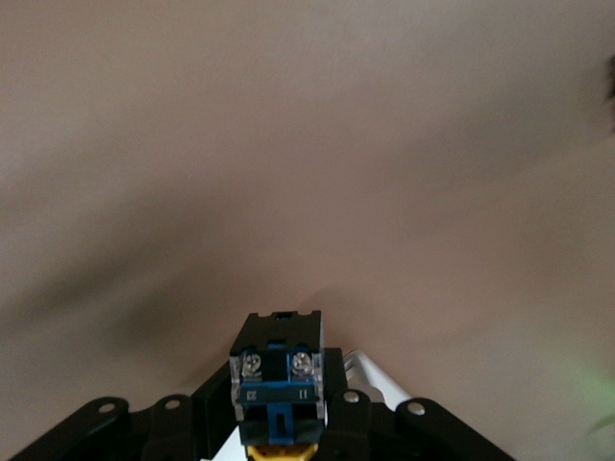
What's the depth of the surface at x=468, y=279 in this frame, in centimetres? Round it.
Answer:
43 cm.
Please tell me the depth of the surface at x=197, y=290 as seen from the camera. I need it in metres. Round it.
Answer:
0.40 m.
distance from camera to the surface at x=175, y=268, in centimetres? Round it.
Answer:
39 cm.
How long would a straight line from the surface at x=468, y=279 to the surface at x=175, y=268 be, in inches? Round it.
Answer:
13 in.
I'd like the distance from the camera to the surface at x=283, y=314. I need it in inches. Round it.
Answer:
6 in.
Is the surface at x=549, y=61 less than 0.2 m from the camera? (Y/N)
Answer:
N.
